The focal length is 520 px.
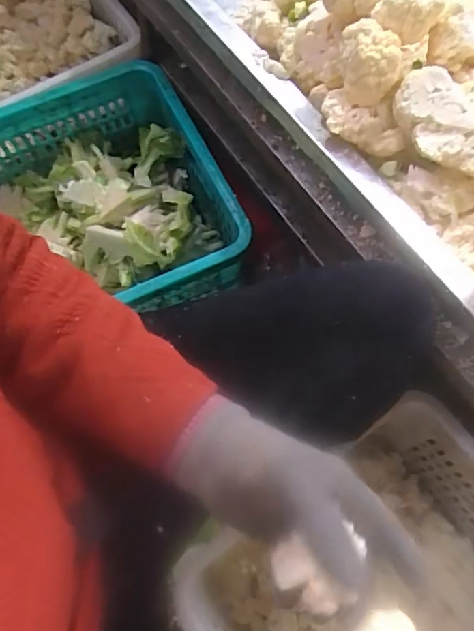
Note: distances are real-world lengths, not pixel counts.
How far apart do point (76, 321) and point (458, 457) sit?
467mm

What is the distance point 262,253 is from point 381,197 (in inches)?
13.13

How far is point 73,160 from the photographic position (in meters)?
0.81

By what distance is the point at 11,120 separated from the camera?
76.1 centimetres

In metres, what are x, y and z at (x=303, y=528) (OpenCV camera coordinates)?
(0.038, 0.115, 0.281)

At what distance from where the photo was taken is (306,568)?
0.29 metres

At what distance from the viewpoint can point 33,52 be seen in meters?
0.88

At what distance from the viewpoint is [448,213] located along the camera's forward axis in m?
0.49

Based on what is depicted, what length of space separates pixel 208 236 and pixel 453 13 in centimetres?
46.7

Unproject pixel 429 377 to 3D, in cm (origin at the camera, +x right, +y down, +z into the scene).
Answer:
(19.4, 6.1, 50.5)

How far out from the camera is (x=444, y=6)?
1.474ft

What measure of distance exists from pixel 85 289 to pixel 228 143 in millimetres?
480

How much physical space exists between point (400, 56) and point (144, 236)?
0.40 m

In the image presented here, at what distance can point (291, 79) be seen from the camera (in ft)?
1.78

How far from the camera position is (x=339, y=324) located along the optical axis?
0.42 meters

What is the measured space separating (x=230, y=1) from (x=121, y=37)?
259mm

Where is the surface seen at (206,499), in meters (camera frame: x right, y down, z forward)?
(-0.018, 0.115, 0.330)

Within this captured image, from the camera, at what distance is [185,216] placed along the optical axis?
29.85 inches
